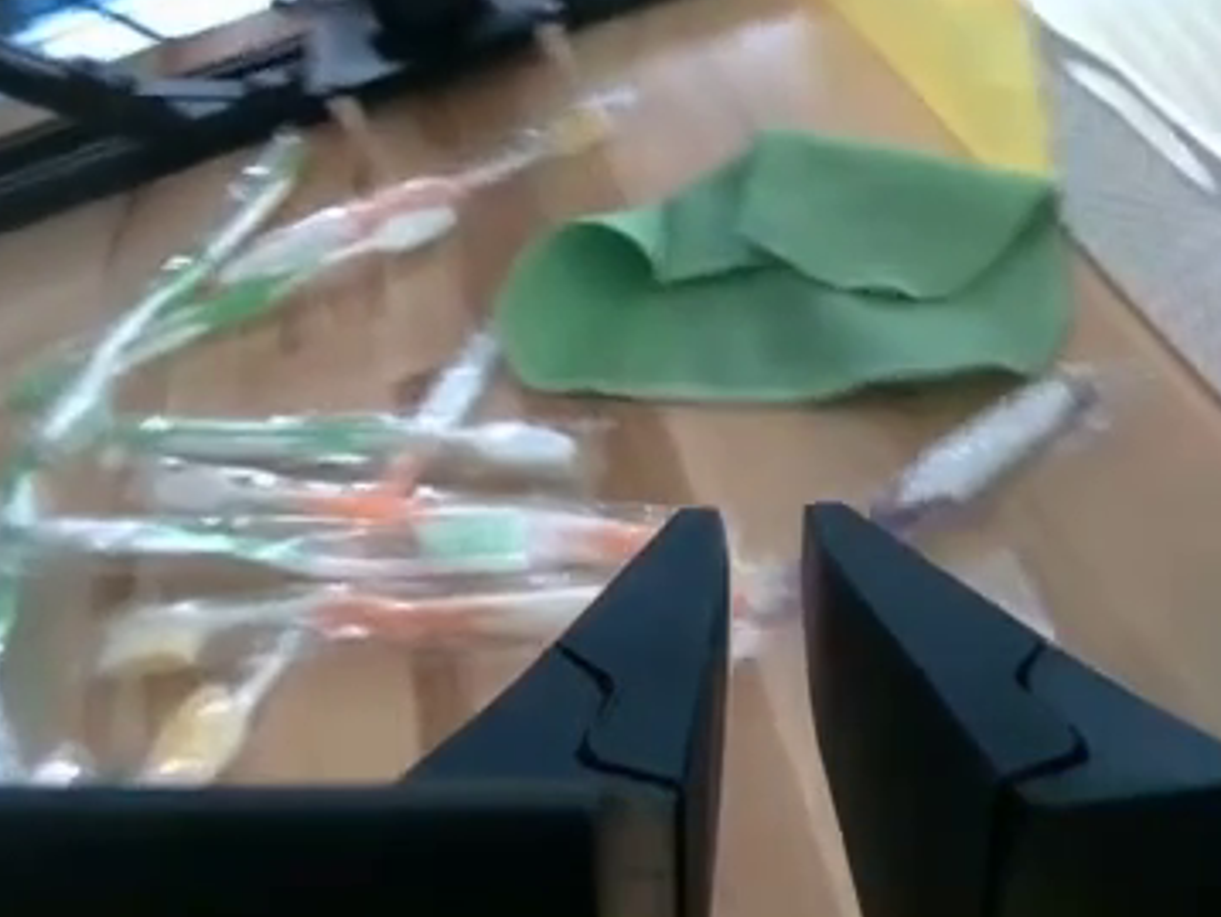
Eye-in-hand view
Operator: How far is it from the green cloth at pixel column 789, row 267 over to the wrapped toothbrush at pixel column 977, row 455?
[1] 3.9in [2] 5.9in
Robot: [1]
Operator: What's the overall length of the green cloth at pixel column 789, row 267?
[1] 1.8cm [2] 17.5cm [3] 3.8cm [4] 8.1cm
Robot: [2]
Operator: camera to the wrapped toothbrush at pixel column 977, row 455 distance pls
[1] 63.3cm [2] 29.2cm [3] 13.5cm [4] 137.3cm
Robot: [2]
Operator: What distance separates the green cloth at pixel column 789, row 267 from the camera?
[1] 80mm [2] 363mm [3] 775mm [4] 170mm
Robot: [2]
